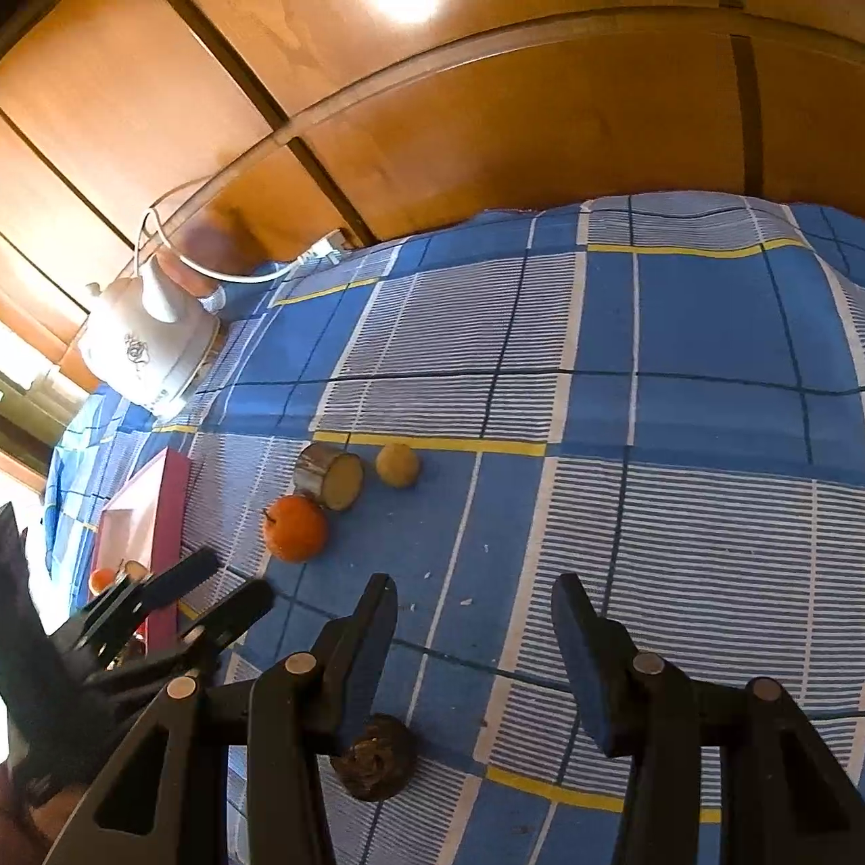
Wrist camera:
**Question:** Would panning the wrist camera slightly right bring the white kettle nearer the image centre?
a) yes b) no
**Answer:** b

**Question:** Wiping the photo from its right edge toward its left edge, which gets reached sooner, the small yellow fruit near (x=398, y=462) or the white kettle?
a) the small yellow fruit b) the white kettle
**Answer:** a

**Question:** Pulled directly away from the camera, would the small yellow fruit near (x=398, y=462) lead the way ahead of the white kettle?
a) no b) yes
**Answer:** a

**Question:** If the white kettle gets picked up only if it is not closer to the camera than the small yellow fruit near (x=398, y=462), does the white kettle get picked up?
a) no b) yes
**Answer:** b

